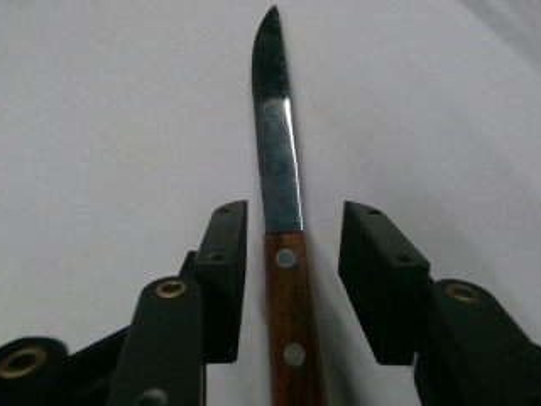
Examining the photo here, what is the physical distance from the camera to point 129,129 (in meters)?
0.146

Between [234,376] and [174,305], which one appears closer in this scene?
[174,305]

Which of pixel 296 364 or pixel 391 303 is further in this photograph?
pixel 296 364

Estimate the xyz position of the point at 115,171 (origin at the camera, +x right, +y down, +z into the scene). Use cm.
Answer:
(-5.9, -1.2, 13.8)

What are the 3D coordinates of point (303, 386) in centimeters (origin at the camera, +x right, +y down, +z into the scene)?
(0.9, 5.0, 10.0)

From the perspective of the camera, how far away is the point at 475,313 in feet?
0.201

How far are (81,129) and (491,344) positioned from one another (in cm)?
15.2

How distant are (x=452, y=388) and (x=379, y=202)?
0.078m

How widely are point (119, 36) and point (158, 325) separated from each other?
0.156 meters

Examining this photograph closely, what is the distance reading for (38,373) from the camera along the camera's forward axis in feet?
0.165

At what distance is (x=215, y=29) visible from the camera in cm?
16.5

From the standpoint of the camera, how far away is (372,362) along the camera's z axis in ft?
0.353

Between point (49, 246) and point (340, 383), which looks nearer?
point (340, 383)

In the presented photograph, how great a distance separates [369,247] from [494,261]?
0.209ft

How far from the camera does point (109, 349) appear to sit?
0.062m

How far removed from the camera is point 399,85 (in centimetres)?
14.6

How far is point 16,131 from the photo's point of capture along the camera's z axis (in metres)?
0.149

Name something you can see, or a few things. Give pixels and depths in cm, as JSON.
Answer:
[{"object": "riveted handle", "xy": [286, 323], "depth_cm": 10.6}]
